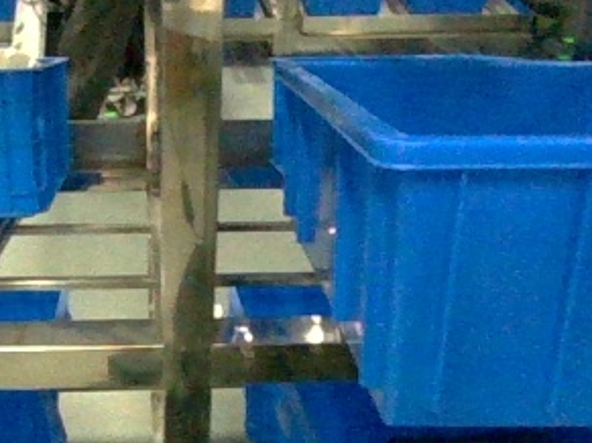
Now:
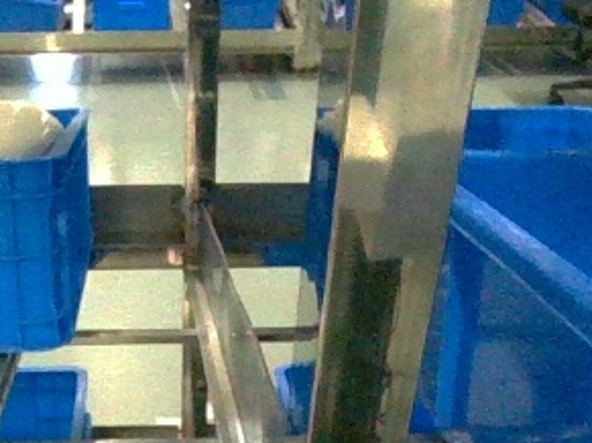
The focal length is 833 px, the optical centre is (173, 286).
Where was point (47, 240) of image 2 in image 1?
[30, 132]
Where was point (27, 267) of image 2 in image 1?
[14, 153]
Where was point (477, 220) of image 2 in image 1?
[309, 84]
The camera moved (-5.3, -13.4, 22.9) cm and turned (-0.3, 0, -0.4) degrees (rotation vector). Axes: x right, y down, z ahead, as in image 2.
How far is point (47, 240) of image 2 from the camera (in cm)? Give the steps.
Match in image 1: (30, 132)
Lens distortion: small
Corrected for the turn = (30, 132) rotated by (0.3, 0, 0.4) degrees = (31, 126)
Shift in y = 126 - 240 = -114 px
Pixels from centre = 126 - 286 = -160 px
Depth = (focal length * move down - pixels from centre * move ahead) / shift = (833 * (-13.4) - (-160) * 22.9) / (-114) = (-11162.2 - (-3664)) / (-114) = -7498.2 / (-114) = 65.8 cm
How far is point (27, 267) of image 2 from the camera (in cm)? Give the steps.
Match in image 1: (14, 153)
Lens distortion: small
Corrected for the turn = (14, 153) rotated by (0.3, 0, 0.4) degrees = (15, 147)
Shift in y = 147 - 267 = -120 px
Pixels from centre = 147 - 286 = -139 px
Depth = (focal length * move down - pixels from centre * move ahead) / shift = (833 * (-13.4) - (-139) * 22.9) / (-120) = (-11162.2 - (-3183.1)) / (-120) = -7979.1 / (-120) = 66.5 cm
